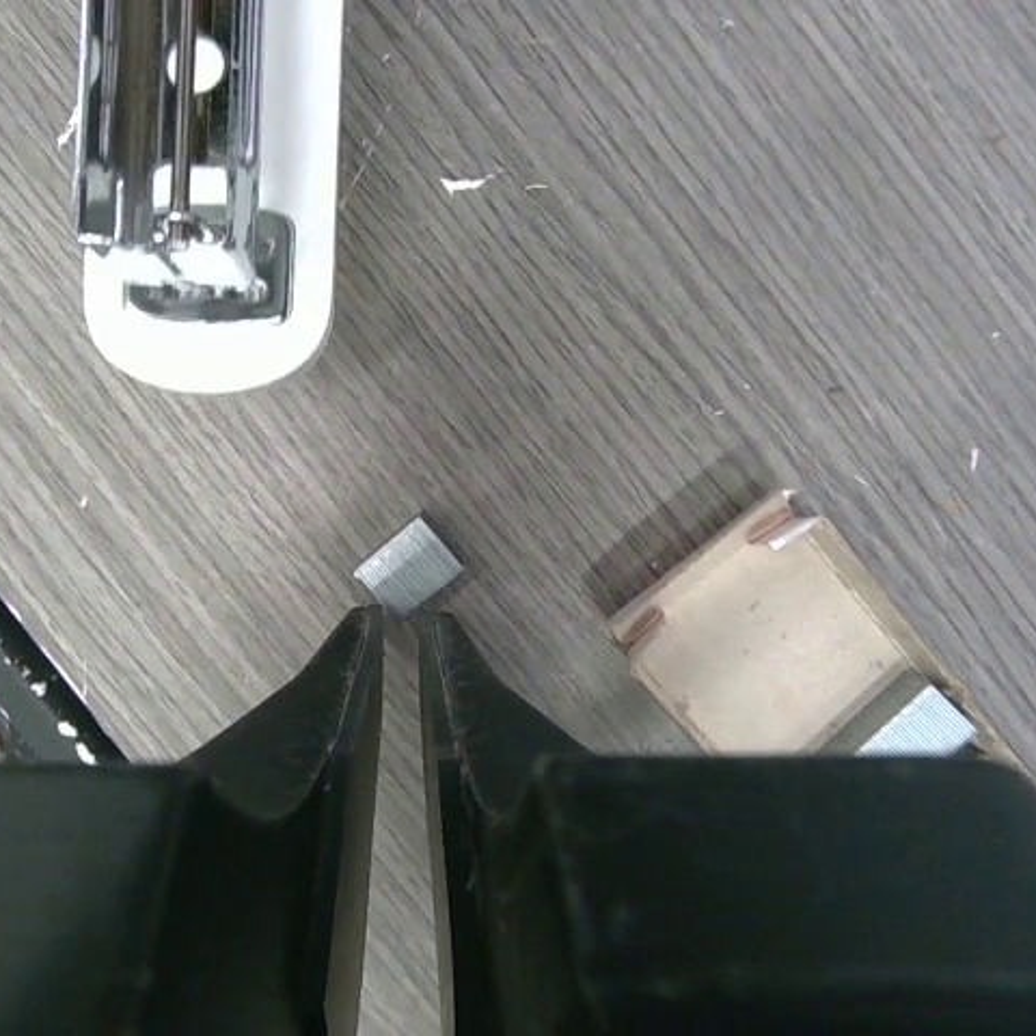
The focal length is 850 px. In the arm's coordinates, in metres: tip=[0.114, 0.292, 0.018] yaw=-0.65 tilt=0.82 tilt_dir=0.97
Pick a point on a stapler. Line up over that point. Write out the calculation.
Stapler: at (210, 98)
Where the gripper would land: (401, 623)
Offset right in the image ~ -0.015 m
Offset up in the image ~ 0.066 m
Image right, in the arm's axes = (cos(yaw), sin(yaw)) = (cos(-0.65), sin(-0.65)) = (0.796, -0.605)
Image up, in the arm's axes = (-sin(yaw), cos(yaw)) = (0.605, 0.796)
Move = offset right * image right + offset up * image up = -0.015 * (0.796, -0.605) + 0.066 * (0.605, 0.796) = (0.028, 0.062) m
New position = tip + move = (0.114, 0.292) + (0.028, 0.062) = (0.142, 0.354) m
Distance to move = sqrt(0.028**2 + 0.062**2) = 0.068 m
Lined up already (within 0.02 m)? 0.068 >= 0.02, so no
